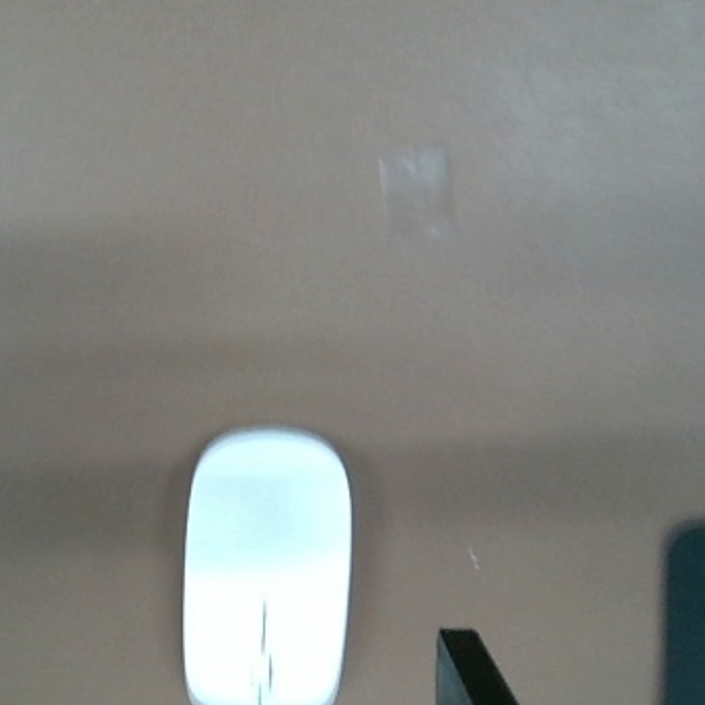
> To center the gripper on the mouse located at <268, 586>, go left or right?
Right.
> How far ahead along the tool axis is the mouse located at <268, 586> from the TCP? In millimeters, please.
125 mm.
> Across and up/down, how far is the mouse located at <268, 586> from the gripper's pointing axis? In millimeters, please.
Right: 15 mm and down: 37 mm.
